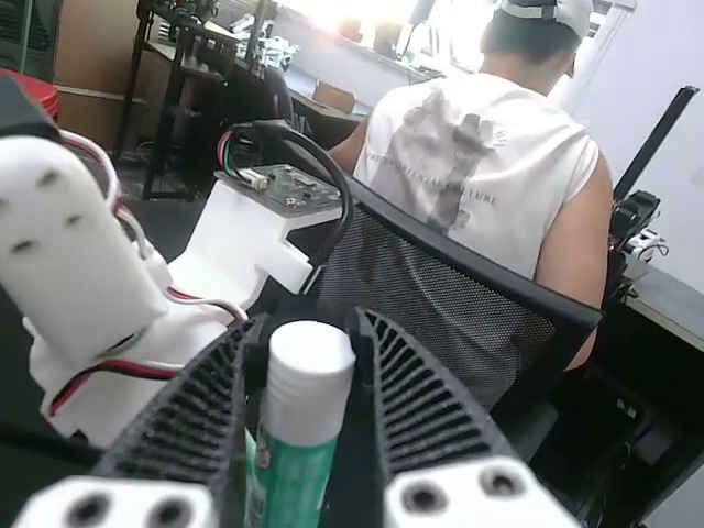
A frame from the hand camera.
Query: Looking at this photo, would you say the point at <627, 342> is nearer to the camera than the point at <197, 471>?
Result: no
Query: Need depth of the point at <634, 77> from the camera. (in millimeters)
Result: Roughly 2091 mm.
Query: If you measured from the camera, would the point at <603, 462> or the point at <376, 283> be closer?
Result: The point at <376, 283>, it seems.
